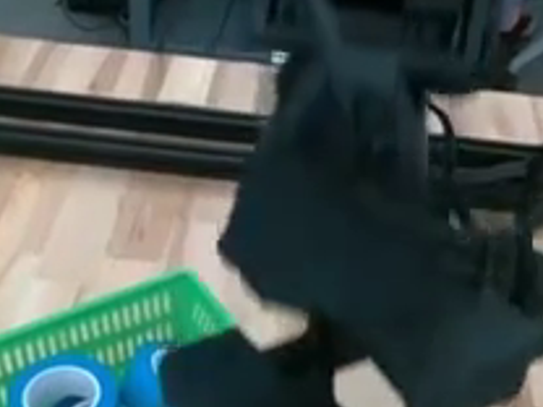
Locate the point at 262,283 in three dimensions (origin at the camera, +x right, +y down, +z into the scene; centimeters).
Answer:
(-0.3, 2.5, 26.2)

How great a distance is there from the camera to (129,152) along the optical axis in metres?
0.706

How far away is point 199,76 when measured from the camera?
0.820 m

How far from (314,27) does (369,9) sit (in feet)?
0.091

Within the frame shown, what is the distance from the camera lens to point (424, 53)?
28.3 cm

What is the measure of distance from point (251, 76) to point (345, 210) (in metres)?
0.588

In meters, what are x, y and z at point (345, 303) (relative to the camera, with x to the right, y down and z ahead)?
(0.023, 0.032, 0.264)

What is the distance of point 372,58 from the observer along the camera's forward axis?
0.272 m

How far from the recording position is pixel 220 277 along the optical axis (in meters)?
0.616

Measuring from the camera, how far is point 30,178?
689mm

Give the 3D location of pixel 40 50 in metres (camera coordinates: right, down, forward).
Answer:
(-0.224, -0.146, 0.839)

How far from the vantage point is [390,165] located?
24.6 centimetres

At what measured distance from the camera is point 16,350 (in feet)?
1.593

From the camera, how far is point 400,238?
0.255 meters
